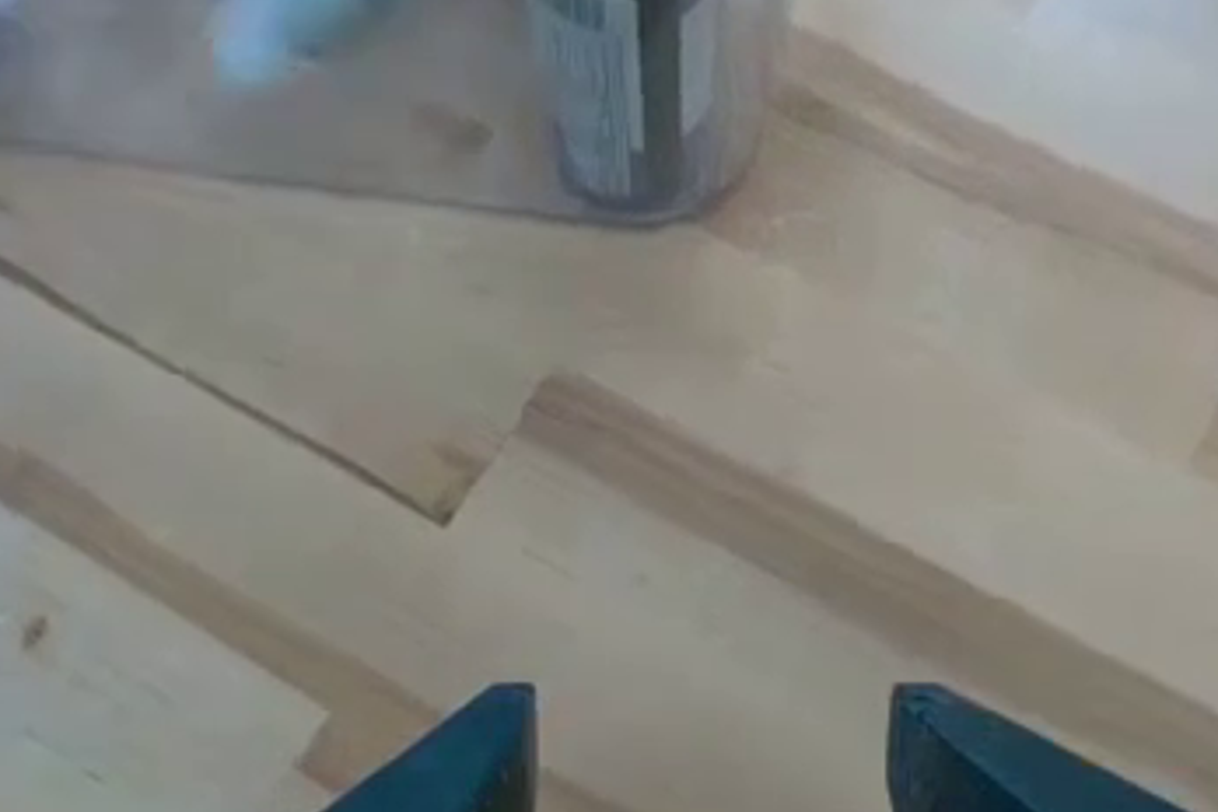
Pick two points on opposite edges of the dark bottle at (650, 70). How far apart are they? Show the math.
Real size ≈ 3.3 cm
Endpoints: (544, 70), (715, 70)
Size in pixels = 715 - 544 = 171 px
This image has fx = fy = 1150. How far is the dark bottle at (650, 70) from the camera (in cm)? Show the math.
Depth = focal length · real size / size in pixels = 1150 · 3.3 / 171 = 22.2 cm
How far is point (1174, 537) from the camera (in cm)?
23.5
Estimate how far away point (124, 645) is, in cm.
23.7
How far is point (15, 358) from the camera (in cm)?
25.6
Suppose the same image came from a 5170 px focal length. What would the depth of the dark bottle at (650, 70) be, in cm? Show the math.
Depth = focal length · real size / size in pixels = 5170 · 3.3 / 171 = 99.8 cm
